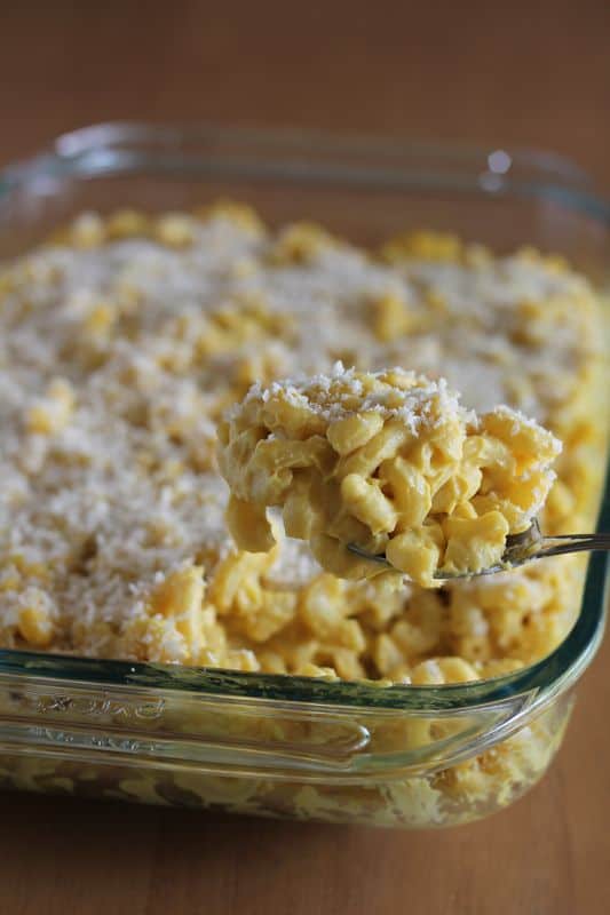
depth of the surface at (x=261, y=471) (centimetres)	44.1
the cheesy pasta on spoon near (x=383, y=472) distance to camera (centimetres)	43.7
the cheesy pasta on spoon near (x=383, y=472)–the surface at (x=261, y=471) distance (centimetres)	3.0
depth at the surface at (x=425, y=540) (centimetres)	43.9
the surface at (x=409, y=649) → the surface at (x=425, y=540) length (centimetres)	6.6
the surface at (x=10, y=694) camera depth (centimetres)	44.7
